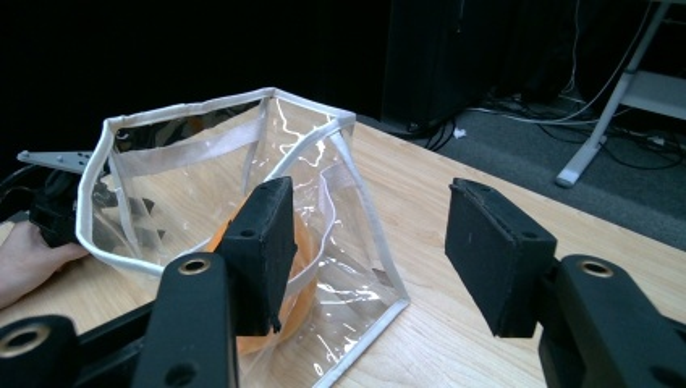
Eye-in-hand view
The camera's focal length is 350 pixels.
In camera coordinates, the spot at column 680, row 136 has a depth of 164 centimetres.
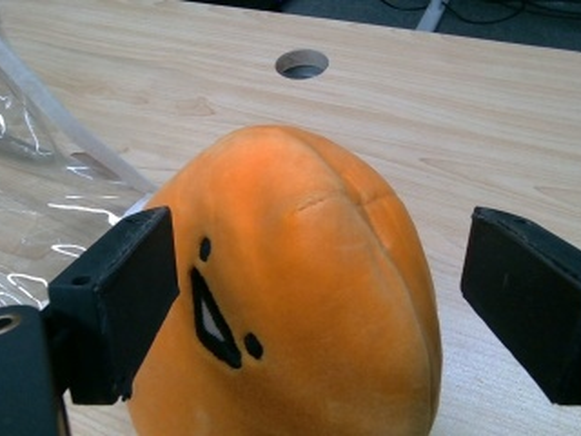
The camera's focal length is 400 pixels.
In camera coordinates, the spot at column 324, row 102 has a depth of 33 centimetres.
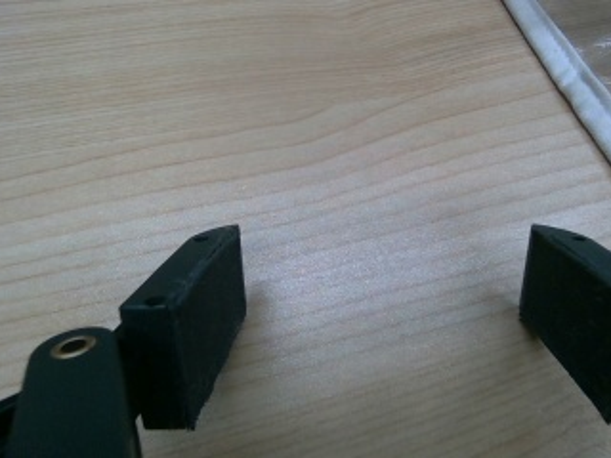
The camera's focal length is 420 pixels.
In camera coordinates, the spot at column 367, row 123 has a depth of 17 centimetres.
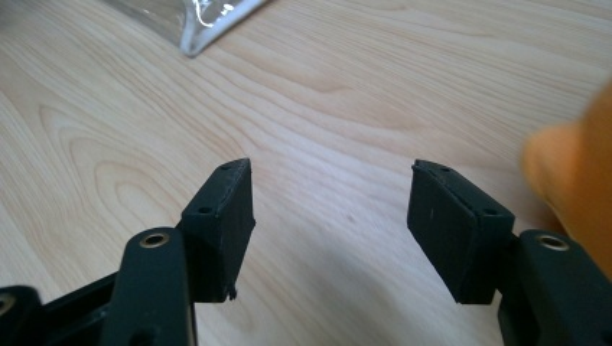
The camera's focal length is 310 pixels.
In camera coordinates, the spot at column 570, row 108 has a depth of 17 centimetres.
